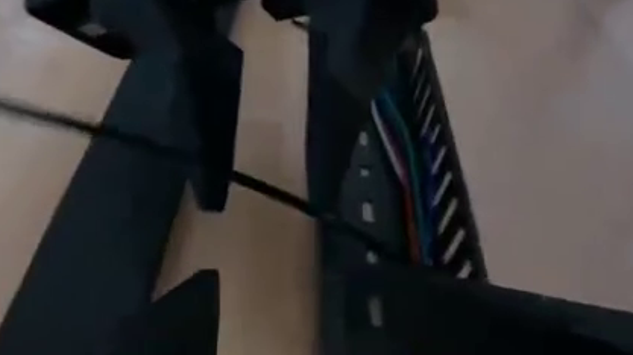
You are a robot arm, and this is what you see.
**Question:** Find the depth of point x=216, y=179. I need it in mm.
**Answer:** Around 149 mm

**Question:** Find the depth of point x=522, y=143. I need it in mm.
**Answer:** Around 266 mm

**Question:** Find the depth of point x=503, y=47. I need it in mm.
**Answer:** Around 325 mm

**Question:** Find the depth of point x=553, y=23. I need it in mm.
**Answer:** Around 350 mm

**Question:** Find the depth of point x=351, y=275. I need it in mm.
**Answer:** Around 192 mm

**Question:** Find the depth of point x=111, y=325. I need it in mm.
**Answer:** Around 168 mm

